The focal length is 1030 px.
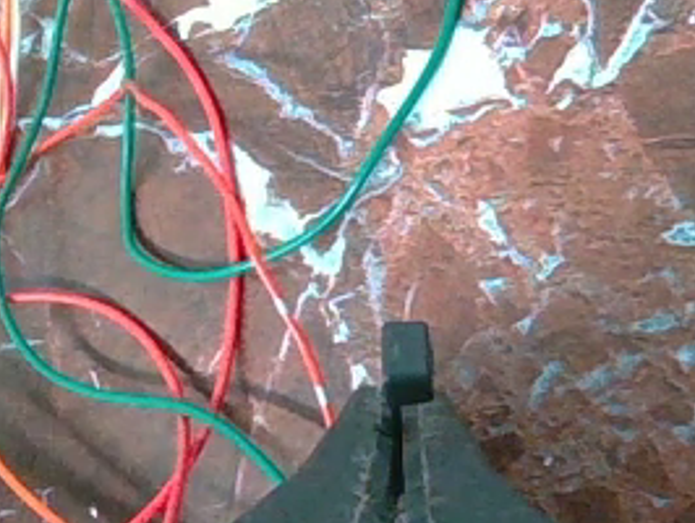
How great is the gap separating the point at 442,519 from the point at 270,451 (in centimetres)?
8.0

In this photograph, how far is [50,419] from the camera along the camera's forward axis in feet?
0.661

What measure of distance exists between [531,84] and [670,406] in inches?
1.98

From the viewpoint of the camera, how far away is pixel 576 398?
13.9 centimetres

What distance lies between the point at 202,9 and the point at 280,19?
0.063 ft

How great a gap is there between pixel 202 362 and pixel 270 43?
56 mm

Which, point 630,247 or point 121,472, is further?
point 121,472

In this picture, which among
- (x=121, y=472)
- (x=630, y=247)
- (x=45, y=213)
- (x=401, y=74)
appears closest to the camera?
(x=630, y=247)

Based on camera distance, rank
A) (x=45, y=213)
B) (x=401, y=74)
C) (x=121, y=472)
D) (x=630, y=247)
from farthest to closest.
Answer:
(x=45, y=213) > (x=121, y=472) > (x=401, y=74) > (x=630, y=247)

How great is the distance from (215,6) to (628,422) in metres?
0.105

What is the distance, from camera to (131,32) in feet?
0.657

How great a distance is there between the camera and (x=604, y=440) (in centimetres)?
13.6

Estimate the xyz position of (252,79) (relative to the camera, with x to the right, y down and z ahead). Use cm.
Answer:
(-1.6, -3.2, 18.1)

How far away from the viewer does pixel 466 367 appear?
0.491ft

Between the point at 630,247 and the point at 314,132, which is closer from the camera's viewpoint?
the point at 630,247

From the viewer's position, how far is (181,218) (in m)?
0.187

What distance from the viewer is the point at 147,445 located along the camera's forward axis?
18.6 cm

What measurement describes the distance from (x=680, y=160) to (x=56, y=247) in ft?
0.409

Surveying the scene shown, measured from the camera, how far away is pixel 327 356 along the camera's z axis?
0.539 feet

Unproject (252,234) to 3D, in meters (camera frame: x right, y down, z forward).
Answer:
(-0.016, -0.005, 0.176)

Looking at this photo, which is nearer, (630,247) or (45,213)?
(630,247)

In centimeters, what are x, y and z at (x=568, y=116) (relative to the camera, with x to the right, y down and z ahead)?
(3.1, -2.1, 14.5)

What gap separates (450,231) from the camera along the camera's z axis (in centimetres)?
15.4
